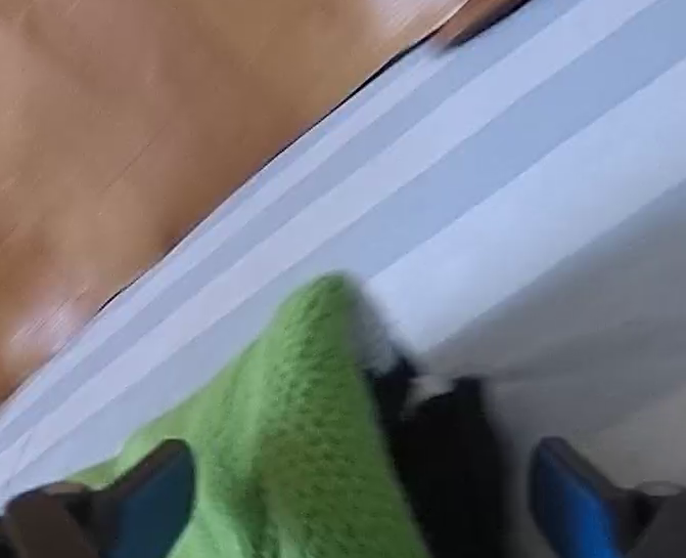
Is the surface at column 627, row 25 farther from the camera than the surface at column 671, row 201? yes
If I drew a straight line from the surface at column 262, row 306 to the surface at column 592, row 136, how long would it be? Roughly is fine. approx. 18 cm
Guess how far the surface at column 592, row 136 is from the lens. Roughly is fine. approx. 25 cm
Give the depth of the surface at column 10, row 284 relative to the camera. Roughly is fine. approx. 71 cm
Let me know the depth of the surface at column 441, row 332. Roughly is fine. approx. 24 cm
Determine whether the surface at column 332, row 63 or the surface at column 262, row 306 is closer to the camera. the surface at column 262, row 306
From the surface at column 671, row 201, how far is the surface at column 10, row 284? Roughly is fine. approx. 66 cm
